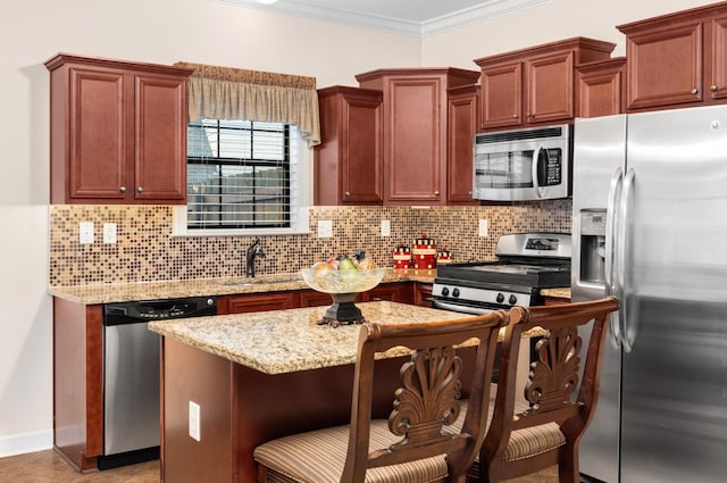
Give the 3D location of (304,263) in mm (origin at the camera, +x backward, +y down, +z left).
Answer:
(-5570, 155, 419)

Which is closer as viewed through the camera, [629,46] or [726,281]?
[726,281]

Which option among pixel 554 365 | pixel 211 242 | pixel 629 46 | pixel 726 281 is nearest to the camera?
pixel 554 365

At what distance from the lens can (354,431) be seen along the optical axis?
6.55ft

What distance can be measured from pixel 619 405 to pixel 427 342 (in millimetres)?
2017

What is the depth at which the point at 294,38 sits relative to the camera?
5535 millimetres

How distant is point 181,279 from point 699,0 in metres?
3.51

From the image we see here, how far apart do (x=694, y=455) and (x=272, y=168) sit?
331cm

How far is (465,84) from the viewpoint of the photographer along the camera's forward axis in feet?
18.0

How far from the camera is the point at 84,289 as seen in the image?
450 cm

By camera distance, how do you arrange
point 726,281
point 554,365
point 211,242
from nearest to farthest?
point 554,365 → point 726,281 → point 211,242

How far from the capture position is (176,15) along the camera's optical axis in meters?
5.00

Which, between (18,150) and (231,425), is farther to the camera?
(18,150)

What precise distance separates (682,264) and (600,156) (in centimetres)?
67

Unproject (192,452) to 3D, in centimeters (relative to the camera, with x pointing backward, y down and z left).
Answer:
(-275, 75, 61)

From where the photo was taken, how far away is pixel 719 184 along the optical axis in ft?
10.7

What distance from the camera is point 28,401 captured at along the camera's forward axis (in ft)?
14.9

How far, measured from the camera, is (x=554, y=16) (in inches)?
203

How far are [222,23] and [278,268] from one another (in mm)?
1708

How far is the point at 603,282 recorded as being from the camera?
3762 mm

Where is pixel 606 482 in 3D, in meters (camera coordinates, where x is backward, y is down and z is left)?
(-3.76, 1.17, -1.17)

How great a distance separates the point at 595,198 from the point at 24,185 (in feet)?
10.4

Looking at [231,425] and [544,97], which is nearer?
[231,425]
